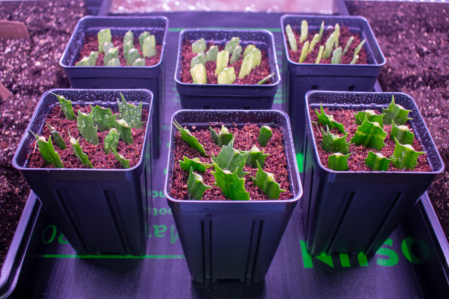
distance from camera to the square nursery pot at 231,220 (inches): 12.4
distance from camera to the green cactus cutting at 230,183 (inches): 12.1
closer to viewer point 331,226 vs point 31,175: point 31,175
